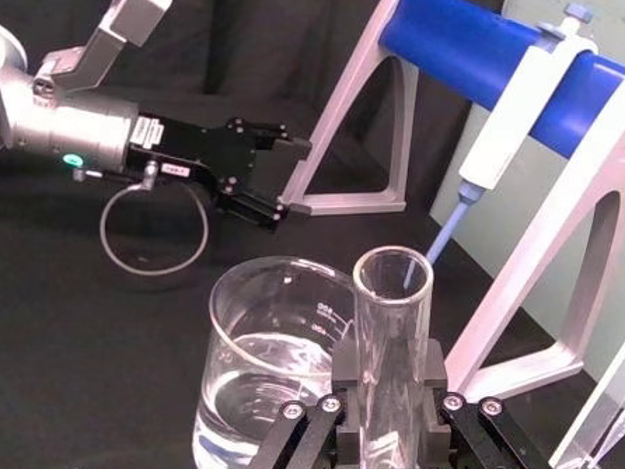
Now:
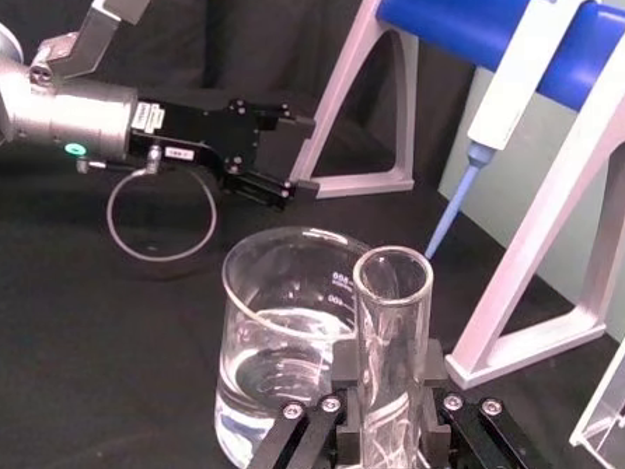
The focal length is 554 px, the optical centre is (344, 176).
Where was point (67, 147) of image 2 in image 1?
[65, 158]
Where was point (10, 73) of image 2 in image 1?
[13, 82]
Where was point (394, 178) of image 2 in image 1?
[386, 199]
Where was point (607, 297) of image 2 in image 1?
[586, 336]
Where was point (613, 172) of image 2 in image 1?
[598, 219]
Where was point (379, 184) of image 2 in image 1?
[371, 204]
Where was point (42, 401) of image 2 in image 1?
[24, 411]
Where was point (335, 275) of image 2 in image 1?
[320, 305]
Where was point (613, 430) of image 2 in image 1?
out of view
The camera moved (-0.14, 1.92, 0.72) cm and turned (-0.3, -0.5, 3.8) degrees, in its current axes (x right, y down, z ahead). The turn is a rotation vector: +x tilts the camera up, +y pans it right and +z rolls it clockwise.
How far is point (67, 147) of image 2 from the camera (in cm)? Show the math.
Same point in image 1: (65, 158)
Lens distortion: small
Without the rotation = (65, 158) rotated by (0.3, 0.5, -3.8) degrees = (70, 173)
Disparity in y = 173 − 147 = 26 px
Pixels from centre = 173 − 176 = -3 px
Depth = (focal length × move down − pixels from centre × move ahead) / disparity = (554 × 1.92 − (-3) × 0.72) / 26 = (1063.68 − (-2.16)) / 26 = 1065.84 / 26 = 41.0 cm
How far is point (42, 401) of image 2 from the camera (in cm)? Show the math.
Same point in image 1: (24, 411)
Lens distortion: small
Without the rotation = (24, 411) rotated by (0.3, 0.5, -3.8) degrees = (47, 427)
Disparity in y = 427 − 401 = 26 px
Pixels from centre = 427 − 176 = 251 px
Depth = (focal length × move down − pixels from centre × move ahead) / disparity = (554 × 1.92 − 251 × 0.72) / 26 = (1063.68 − 180.72) / 26 = 882.96 / 26 = 34.0 cm
